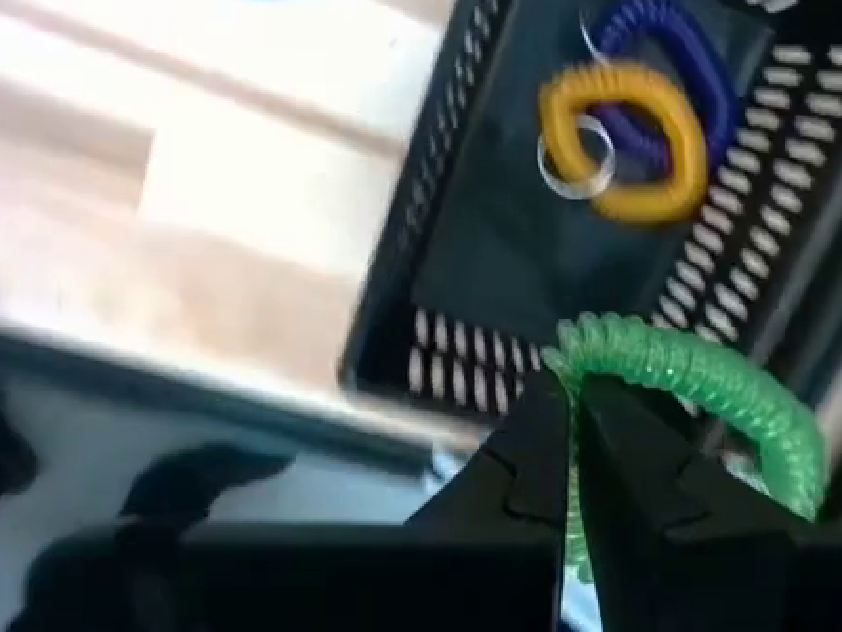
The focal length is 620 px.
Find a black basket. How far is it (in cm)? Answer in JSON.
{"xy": [499, 258], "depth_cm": 21.1}
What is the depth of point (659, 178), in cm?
20.3
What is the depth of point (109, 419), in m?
0.216
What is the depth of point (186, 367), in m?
0.214
